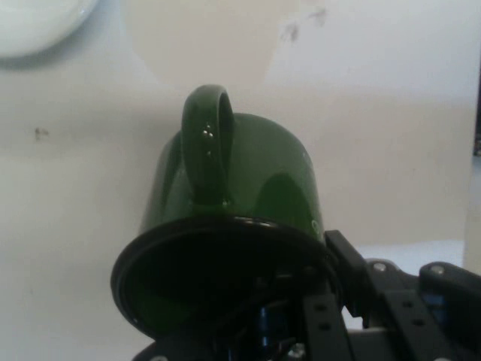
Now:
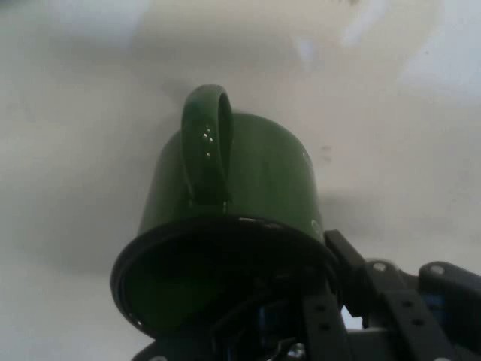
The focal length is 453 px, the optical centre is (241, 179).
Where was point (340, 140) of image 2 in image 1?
[298, 130]
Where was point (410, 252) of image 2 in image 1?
[363, 213]
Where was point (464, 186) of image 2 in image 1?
[393, 157]
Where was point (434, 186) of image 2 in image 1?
[371, 159]
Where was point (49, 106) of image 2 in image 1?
[90, 123]
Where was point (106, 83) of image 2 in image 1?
[130, 103]
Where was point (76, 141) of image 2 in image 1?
[110, 147]
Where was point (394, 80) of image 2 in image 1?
[330, 84]
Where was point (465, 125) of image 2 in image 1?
[386, 111]
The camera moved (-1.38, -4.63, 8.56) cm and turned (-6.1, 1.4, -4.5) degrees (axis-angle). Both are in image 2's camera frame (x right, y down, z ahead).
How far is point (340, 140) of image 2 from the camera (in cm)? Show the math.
In image 1: (298, 130)
Lens distortion: small
Without the rotation = (298, 130) rotated by (6.1, -1.4, 4.5) degrees = (293, 85)
Shift in y = 85 - 140 = -55 px
Pixels from centre = 85 - 179 = -94 px
Depth = (focal length * move down - pixels from centre * move ahead) / shift = (453 * (-4.63) - (-94) * 8.56) / (-55) = (-2097.39 - (-804.64)) / (-55) = -1292.75 / (-55) = 23.5 cm
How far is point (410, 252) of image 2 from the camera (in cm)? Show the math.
In image 1: (363, 213)
Lens distortion: small
Without the rotation = (363, 213) rotated by (6.1, -1.4, 4.5) degrees = (350, 174)
Shift in y = 174 - 252 = -78 px
Pixels from centre = 174 - 179 = -5 px
Depth = (focal length * move down - pixels from centre * move ahead) / shift = (453 * (-4.63) - (-5) * 8.56) / (-78) = (-2097.39 - (-42.8)) / (-78) = -2054.59 / (-78) = 26.3 cm
